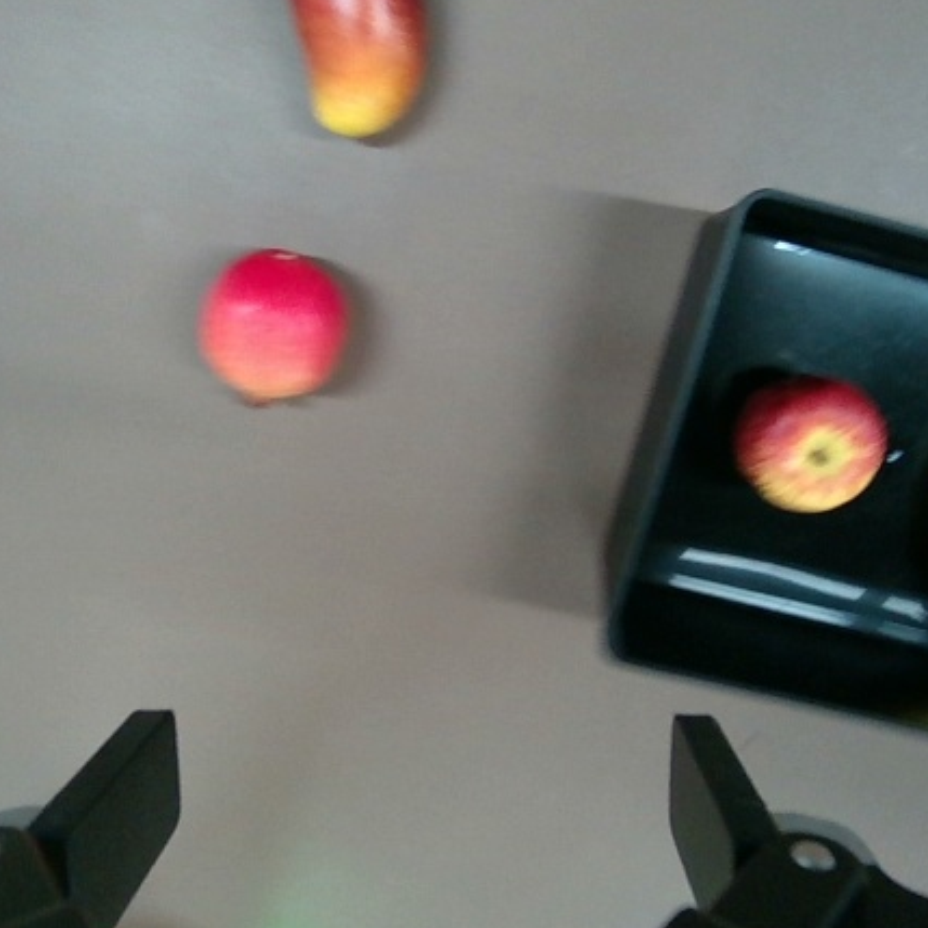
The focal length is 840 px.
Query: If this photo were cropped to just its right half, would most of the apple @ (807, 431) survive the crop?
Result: yes
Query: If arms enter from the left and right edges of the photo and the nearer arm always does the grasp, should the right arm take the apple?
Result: yes
